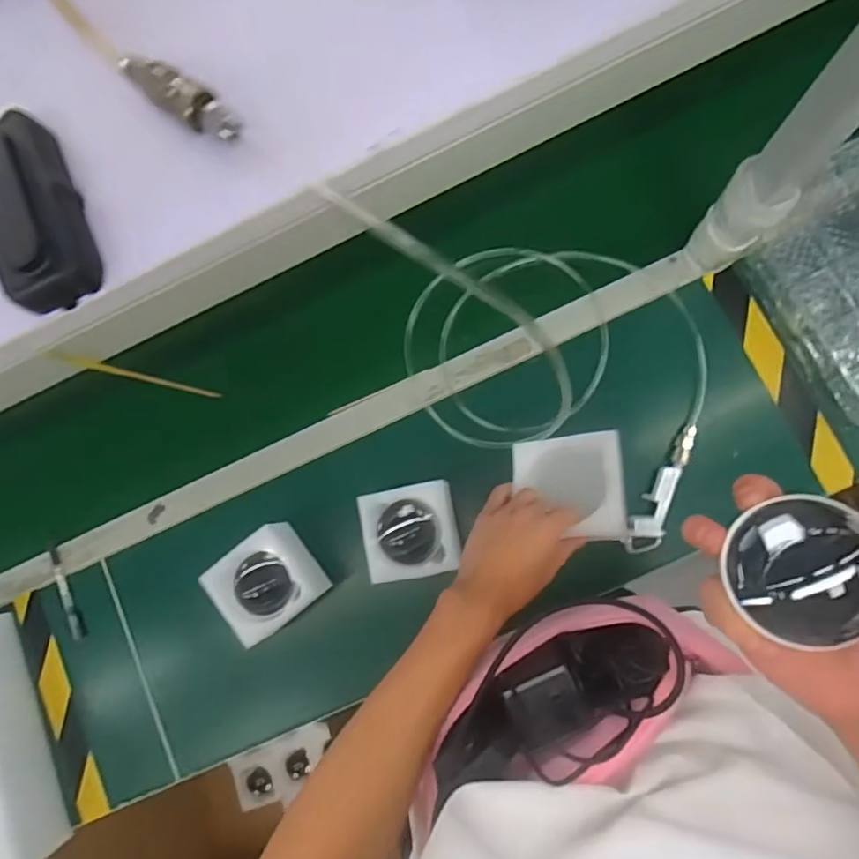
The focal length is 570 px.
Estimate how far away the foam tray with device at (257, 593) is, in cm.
68.6
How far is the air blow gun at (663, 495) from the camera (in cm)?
68.8
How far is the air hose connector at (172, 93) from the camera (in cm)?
30.2
